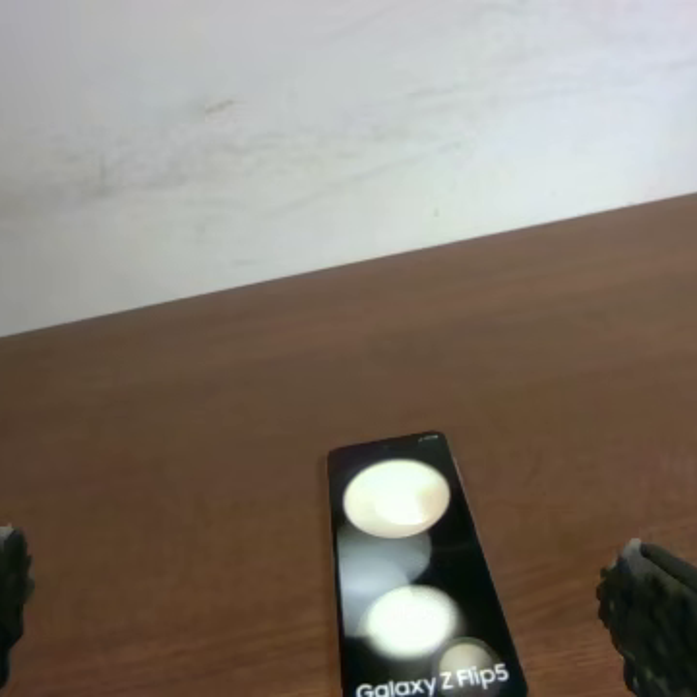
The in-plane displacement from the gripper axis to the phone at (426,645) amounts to 41 mm right and 152 mm down.
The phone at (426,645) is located 191 mm from the end effector's fingertips.
